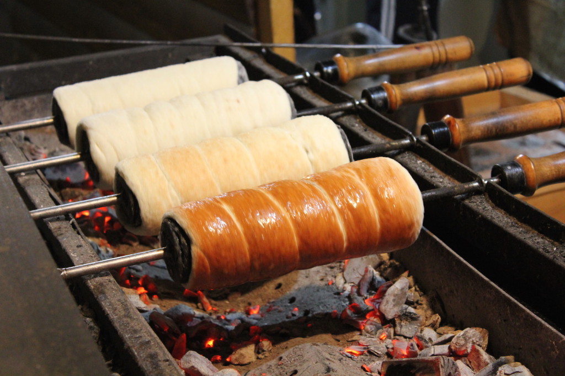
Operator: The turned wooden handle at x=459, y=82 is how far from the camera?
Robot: Somewhere near 113.0 centimeters.
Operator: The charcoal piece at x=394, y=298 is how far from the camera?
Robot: Somewhere near 92.3 centimeters.
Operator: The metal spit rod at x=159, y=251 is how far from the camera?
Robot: Somewhere near 83.0 centimeters.
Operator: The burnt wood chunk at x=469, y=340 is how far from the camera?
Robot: Somewhere near 85.3 centimeters.
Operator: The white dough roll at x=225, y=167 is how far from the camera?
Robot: Somewhere near 93.2 centimeters.
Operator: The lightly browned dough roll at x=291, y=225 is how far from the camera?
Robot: Somewhere near 81.7 centimeters.
